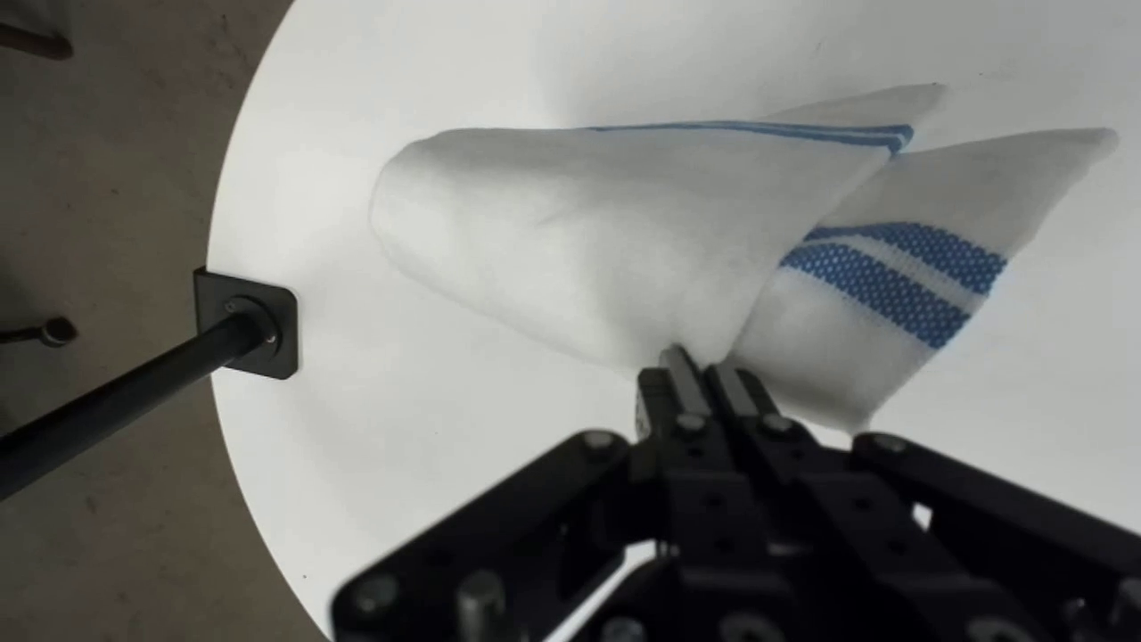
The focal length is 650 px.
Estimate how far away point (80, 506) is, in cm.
177.6
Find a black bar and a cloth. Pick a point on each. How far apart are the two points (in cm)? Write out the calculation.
Black bar: pixel (41, 444), depth ≈ 35.3 cm
Cloth: pixel (631, 237), depth ≈ 16.5 cm
Offset in the image plane ≈ 31.3 cm
Depth offset = 35.3 - 16.5 = 18.8 cm
Distance = sqrt(offset in the image plane^2 + depth offset^2) = sqrt(31.3^2 + 18.8^2) = 36.5 cm
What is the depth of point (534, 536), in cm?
9.7
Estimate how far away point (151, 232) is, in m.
1.47
